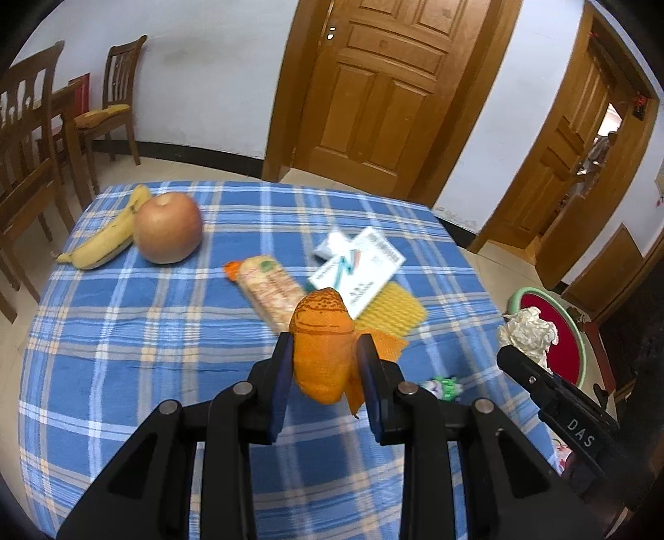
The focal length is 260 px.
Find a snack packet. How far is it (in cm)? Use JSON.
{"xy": [270, 291], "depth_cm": 20.5}
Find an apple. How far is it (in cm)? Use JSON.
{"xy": [166, 229], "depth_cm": 18.2}
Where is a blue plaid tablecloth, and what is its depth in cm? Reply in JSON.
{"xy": [125, 332], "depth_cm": 15.8}
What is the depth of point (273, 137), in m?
1.19
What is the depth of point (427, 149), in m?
1.26
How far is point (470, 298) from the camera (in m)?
0.29
